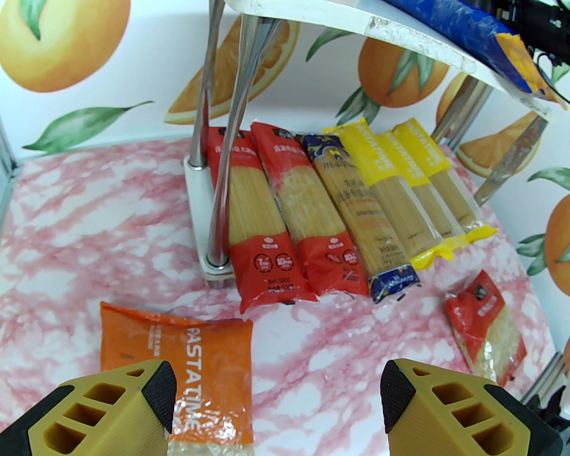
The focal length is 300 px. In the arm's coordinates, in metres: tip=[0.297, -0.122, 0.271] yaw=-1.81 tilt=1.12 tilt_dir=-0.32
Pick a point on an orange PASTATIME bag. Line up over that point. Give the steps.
Orange PASTATIME bag: at (178, 352)
Spot straight below the gripper: (223, 404)
Offset right in the image ≈ -0.050 m
Offset up in the image ≈ 0.052 m
Image right, in the arm's axes = (cos(yaw), sin(yaw)) = (cos(-1.81), sin(-1.81)) = (-0.237, -0.972)
Image up, in the arm's axes = (-sin(yaw), cos(yaw)) = (0.972, -0.237)
Move = offset right · image right + offset up · image up = -0.050 · (-0.237, -0.972) + 0.052 · (0.972, -0.237) = (0.062, 0.036) m
Goal = tip + move = (0.297, -0.122) + (0.062, 0.036) = (0.359, -0.086) m
Distance to move = √(0.062² + 0.036²) = 0.072 m
Already lined up (within 0.02 m)? 0.072 ≥ 0.02, so no
